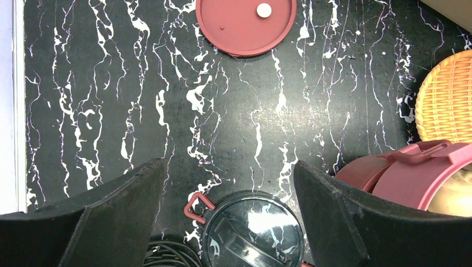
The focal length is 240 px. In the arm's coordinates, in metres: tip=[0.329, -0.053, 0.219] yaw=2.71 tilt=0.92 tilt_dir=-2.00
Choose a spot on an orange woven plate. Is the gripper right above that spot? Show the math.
Orange woven plate: pixel (443, 113)
Going straight down, the gripper lands at: (229, 154)
Gap right in the picture ≈ 0.303 m
Gap up in the picture ≈ 0.058 m
Picture right, in the arm's axes = (cos(yaw), sin(yaw)) = (cos(2.71), sin(2.71)) = (-0.908, 0.418)
Picture up, in the arm's axes = (-sin(yaw), cos(yaw)) = (-0.418, -0.908)
Move = gap right · picture right + gap up · picture up = 0.303 · (-0.908, 0.418) + 0.058 · (-0.418, -0.908) = (-0.299, 0.074) m
Goal = tip + move = (0.329, -0.053) + (-0.299, 0.074) = (0.030, 0.021) m
Length of the move = √((-0.299)² + 0.074²) = 0.308 m
Lined up (within 0.02 m)? 0.308 ≥ 0.02, so no
